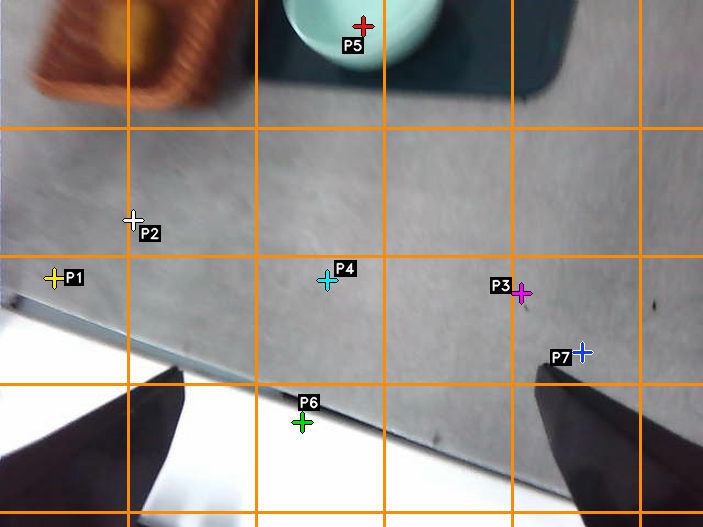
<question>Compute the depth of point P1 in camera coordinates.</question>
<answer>~0.486 m</answer>
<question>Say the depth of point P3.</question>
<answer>~0.335 m</answer>
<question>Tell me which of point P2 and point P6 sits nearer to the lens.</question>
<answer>point P6</answer>
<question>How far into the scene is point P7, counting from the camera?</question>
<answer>~0.316 m</answer>
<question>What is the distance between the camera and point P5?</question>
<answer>~0.407 m</answer>
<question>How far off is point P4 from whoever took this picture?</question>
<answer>~0.386 m</answer>
